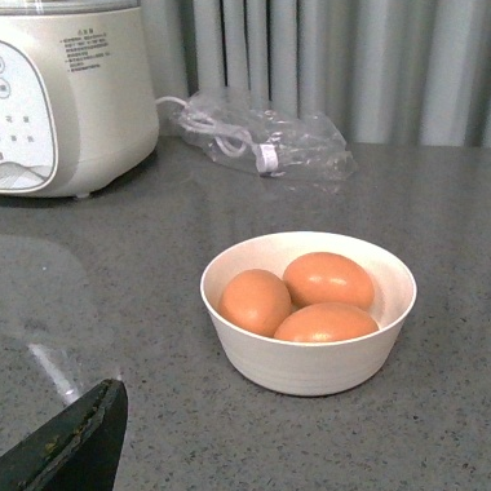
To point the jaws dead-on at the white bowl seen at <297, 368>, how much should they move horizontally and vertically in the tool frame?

Left: 0.1 in, down: 3.6 in.

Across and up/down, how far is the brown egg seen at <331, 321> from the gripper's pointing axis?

Right: 0.6 in, down: 3.0 in.

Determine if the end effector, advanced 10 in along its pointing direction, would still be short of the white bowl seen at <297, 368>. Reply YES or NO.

NO.

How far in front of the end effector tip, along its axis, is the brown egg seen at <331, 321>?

Approximately 5.4 in.

